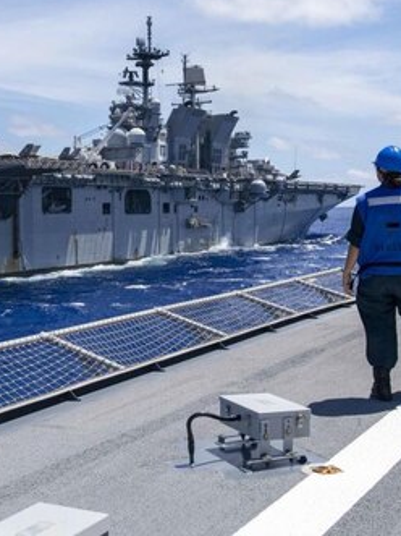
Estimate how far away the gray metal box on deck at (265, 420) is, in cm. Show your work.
Endpoints: (219, 415), (311, 415)
Real size ≈ 38.4 cm
Size in the image = 311 - 219 = 92 px
Focal length ≈ 810 px
Depth = focal length * real size / size in the image = 810 * 38.4 / 92 = 338.1 cm
